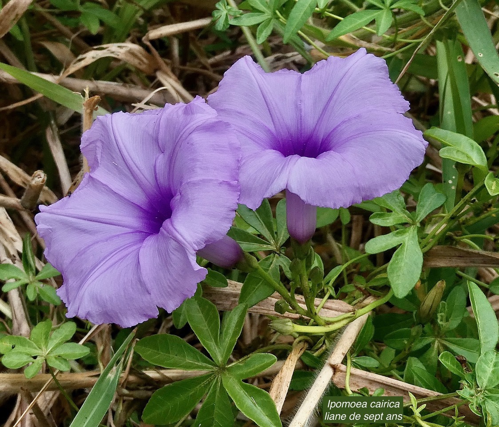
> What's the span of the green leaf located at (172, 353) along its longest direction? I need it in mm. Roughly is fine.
Judging from the image, the green leaf located at (172, 353) is about 26 mm long.
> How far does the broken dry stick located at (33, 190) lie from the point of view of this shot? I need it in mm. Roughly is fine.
In this image, the depth of the broken dry stick located at (33, 190) is roughly 276 mm.
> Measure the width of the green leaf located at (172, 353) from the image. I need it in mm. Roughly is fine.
The real-world width of the green leaf located at (172, 353) is close to 10 mm.
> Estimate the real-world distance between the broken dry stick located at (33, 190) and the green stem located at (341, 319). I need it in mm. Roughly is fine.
Taking depth into account, the broken dry stick located at (33, 190) and the green stem located at (341, 319) are 122 mm apart.
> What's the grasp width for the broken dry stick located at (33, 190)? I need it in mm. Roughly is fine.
The width across the broken dry stick located at (33, 190) works out to 6 mm.
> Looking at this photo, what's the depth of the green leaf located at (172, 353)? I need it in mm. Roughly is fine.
Along the camera's viewing axis, the green leaf located at (172, 353) is 236 mm out.
